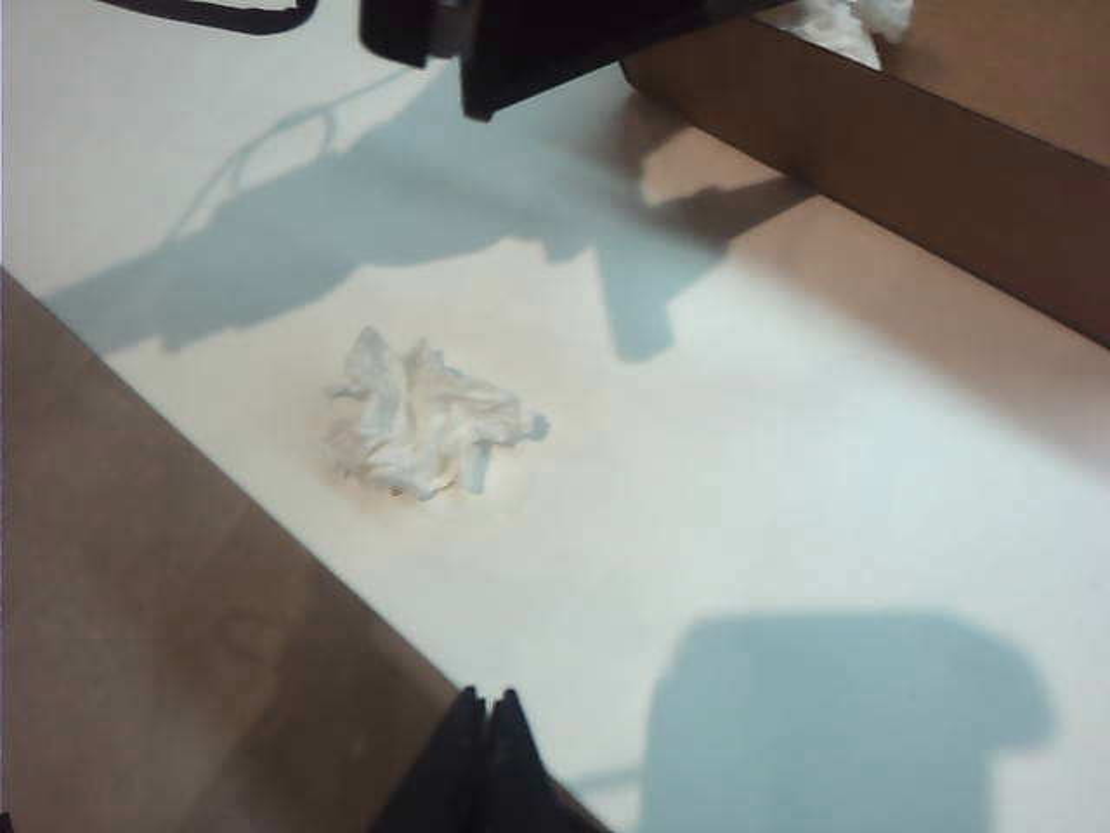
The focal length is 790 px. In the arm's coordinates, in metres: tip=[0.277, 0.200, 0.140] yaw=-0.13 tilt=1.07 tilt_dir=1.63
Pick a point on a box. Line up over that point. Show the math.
Box: at (973, 146)
Spot straight below the gripper: (688, 783)
Offset right in the image ≈ 0.085 m
Offset up in the image ≈ 0.128 m
Image right, in the arm's axes = (cos(yaw), sin(yaw)) = (cos(-0.13), sin(-0.13)) = (0.992, -0.130)
Image up, in the arm's axes = (-sin(yaw), cos(yaw)) = (0.130, 0.992)
Move = offset right × image right + offset up × image up = 0.085 × (0.992, -0.130) + 0.128 × (0.130, 0.992) = (0.101, 0.116) m
New position = tip + move = (0.277, 0.200) + (0.101, 0.116) = (0.378, 0.316) m
Length of the move = √(0.101² + 0.116²) = 0.154 m
Lined up already (within 0.02 m)? 0.154 ≥ 0.02, so no
